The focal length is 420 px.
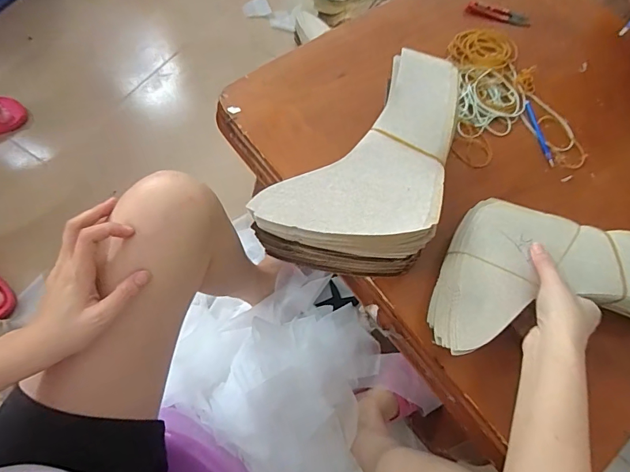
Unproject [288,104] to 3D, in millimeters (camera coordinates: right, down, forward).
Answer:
(-35, -180, 573)

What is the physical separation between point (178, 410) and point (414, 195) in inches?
20.75

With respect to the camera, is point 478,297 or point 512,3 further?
point 512,3

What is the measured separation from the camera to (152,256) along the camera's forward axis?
16.05 inches

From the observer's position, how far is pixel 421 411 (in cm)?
70.3

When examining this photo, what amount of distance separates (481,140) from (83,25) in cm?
118.1

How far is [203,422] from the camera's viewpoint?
0.666m

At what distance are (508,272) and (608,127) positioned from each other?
1.074 feet

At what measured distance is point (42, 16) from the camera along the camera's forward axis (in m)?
1.213

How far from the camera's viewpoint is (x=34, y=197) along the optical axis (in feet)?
3.174

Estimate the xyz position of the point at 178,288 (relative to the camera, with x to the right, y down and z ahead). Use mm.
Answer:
(-144, 56, 453)

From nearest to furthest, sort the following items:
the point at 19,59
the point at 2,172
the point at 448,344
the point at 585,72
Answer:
the point at 448,344, the point at 585,72, the point at 2,172, the point at 19,59

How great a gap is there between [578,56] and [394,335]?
1.701 ft

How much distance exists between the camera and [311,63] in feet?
1.921

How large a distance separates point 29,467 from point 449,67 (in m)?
0.582

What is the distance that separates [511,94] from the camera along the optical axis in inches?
22.71

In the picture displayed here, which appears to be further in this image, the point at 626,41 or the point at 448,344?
the point at 626,41

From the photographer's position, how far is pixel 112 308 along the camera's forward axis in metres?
0.377

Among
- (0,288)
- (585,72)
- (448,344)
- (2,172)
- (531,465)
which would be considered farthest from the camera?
(2,172)

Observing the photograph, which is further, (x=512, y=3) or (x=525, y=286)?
(x=512, y=3)

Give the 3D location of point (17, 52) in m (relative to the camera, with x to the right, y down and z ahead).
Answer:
(-0.792, -0.492, 1.155)

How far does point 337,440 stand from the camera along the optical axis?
2.075 feet

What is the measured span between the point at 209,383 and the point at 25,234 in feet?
1.856
